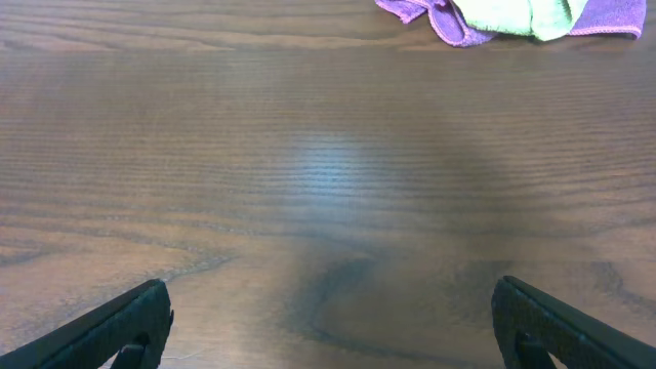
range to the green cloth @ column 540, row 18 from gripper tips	0.297 metres.
